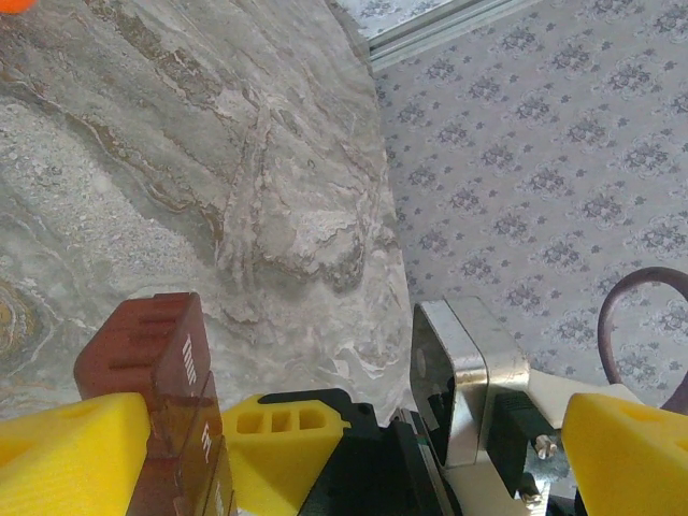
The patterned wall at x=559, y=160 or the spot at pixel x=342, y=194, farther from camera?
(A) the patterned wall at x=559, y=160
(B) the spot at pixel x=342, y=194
(A)
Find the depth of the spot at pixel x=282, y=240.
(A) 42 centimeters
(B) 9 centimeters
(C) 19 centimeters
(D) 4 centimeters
(A)
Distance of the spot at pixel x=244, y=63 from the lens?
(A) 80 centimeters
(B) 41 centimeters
(B)
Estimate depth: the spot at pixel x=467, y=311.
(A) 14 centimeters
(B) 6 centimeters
(A)
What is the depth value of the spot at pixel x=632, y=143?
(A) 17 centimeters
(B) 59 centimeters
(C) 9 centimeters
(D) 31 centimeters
(B)
